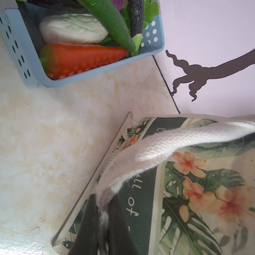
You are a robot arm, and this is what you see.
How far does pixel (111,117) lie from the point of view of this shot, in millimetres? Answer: About 317 mm.
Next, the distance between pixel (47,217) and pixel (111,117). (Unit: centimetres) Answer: About 20.7 cm.
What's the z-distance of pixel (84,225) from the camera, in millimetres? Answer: Close to 64 mm.
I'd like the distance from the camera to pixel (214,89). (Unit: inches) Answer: About 22.5 in from the camera.
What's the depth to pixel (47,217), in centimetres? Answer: Looks like 21.1 cm.
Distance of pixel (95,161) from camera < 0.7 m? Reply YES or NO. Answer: YES
